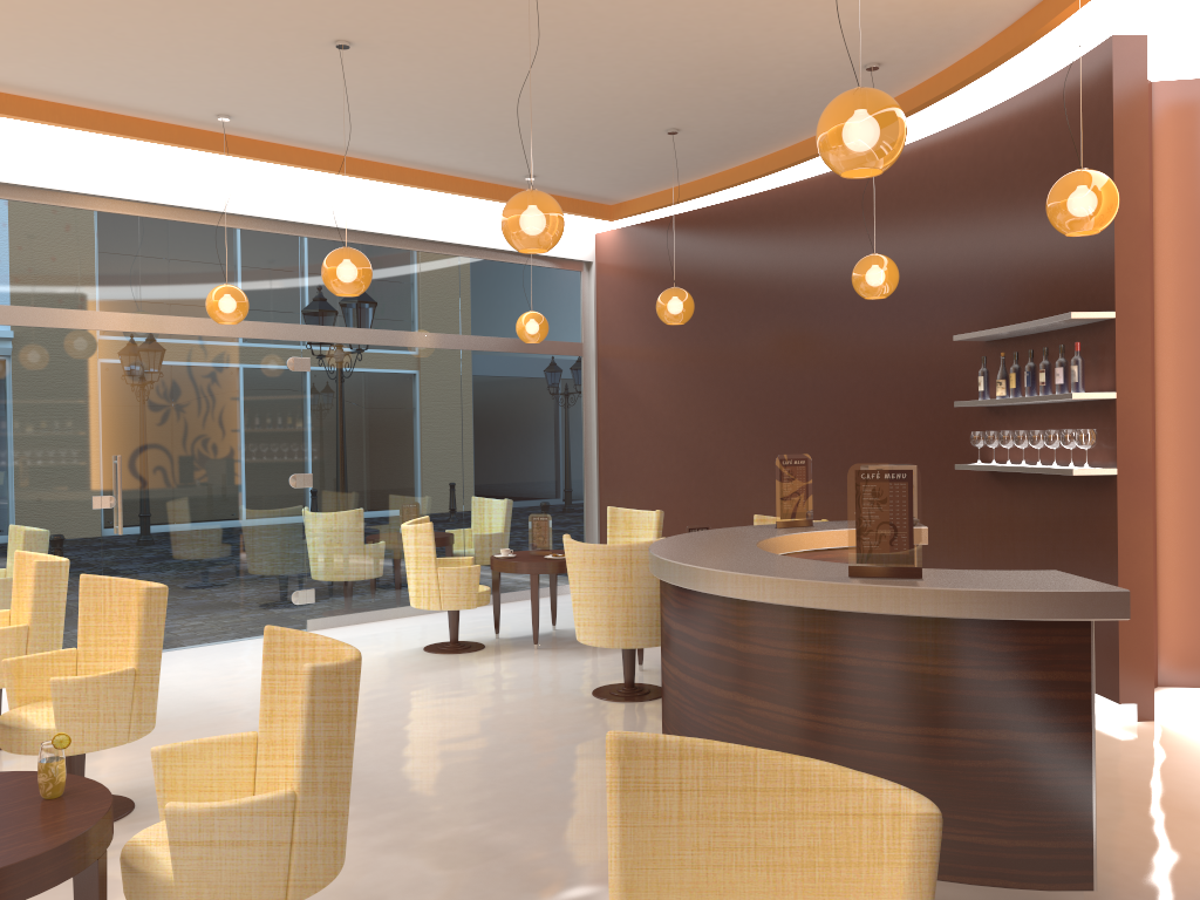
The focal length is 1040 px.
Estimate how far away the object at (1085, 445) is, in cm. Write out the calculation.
Edge pixels: (1086, 428), (1081, 467)
Physical size ≈ 21.9 cm
Size in the image = √((1086 - 1081)² + (467 - 428)²) = 39 px
Depth = focal length · physical size / size in the image = 1040 · 21.9 / 39 = 584.0 cm
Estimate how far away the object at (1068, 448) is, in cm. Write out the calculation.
Edge pixels: (1068, 428), (1065, 466)
Physical size ≈ 22.2 cm
Size in the image = √((1068 - 1065)² + (466 - 428)²) = 38 px
Depth = focal length · physical size / size in the image = 1040 · 22.2 / 38 = 607.6 cm
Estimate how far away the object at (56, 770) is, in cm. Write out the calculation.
Edge pixels: (57, 732), (48, 799)
Physical size ≈ 18.1 cm
Size in the image = √((57 - 48)² + (799 - 732)²) = 68 px
Depth = focal length · physical size / size in the image = 1040 · 18.1 / 68 = 276.8 cm
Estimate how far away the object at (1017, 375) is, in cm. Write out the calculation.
Edge pixels: (1016, 352), (1016, 398)
Physical size ≈ 28.8 cm
Size in the image = 398 - 352 = 46 px
Depth = focal length · physical size / size in the image = 1040 · 28.8 / 46 = 651.1 cm
